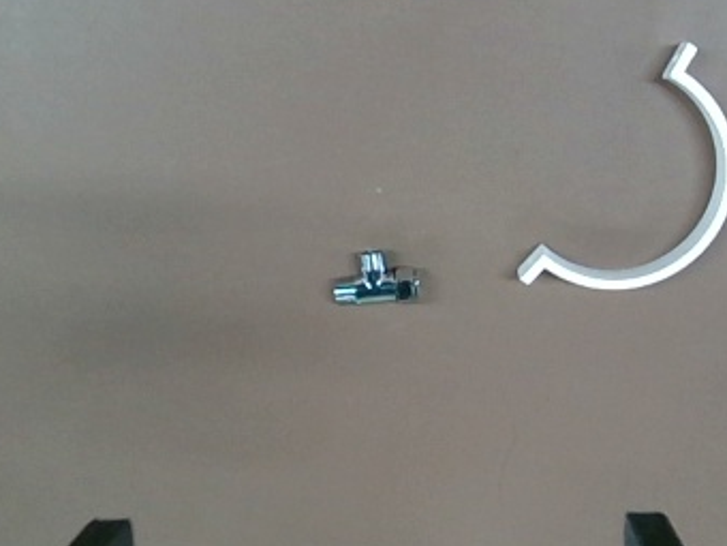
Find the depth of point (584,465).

~0.615 metres

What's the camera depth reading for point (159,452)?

~0.655 metres

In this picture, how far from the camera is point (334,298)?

~0.607 metres

